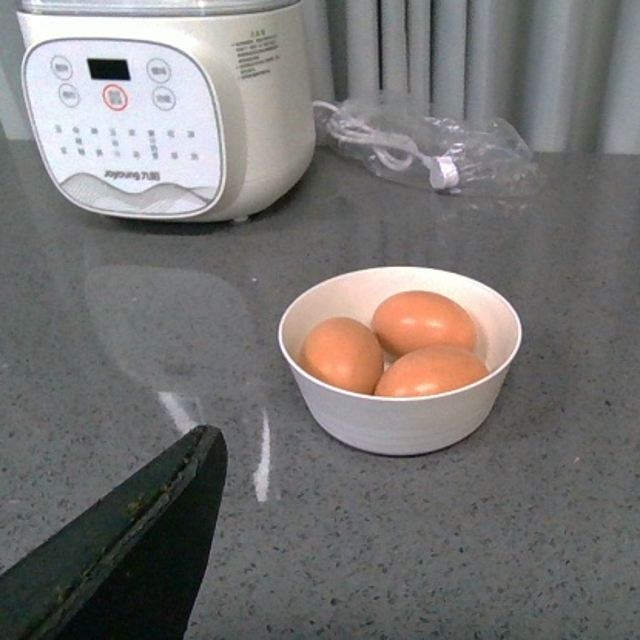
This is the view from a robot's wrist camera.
* **the white kitchen appliance along-axis offset from the jaw tips:** 368 millimeters
* **distance camera to the white bowl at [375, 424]:** 265 millimeters
* **lateral correction for the white bowl:** Left
* **the white kitchen appliance left-right relation to gripper:** Left
